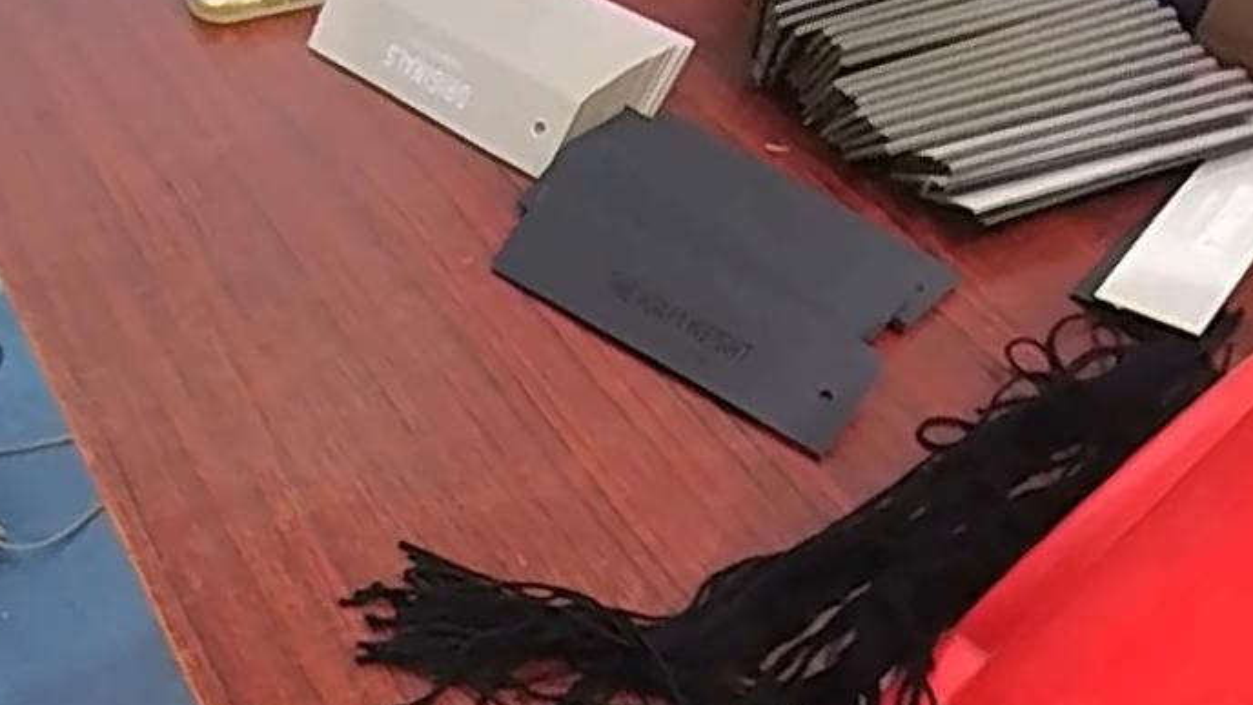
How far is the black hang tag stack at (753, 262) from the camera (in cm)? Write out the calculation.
Edges: (538, 179), (877, 373)
True size ≈ 12.7 cm
Apparent size = √((877 − 538)² + (373 − 179)²) = 391 px
Focal length ≈ 1170 px
Depth = focal length × true size / apparent size = 1170 × 12.7 / 391 = 38.0 cm
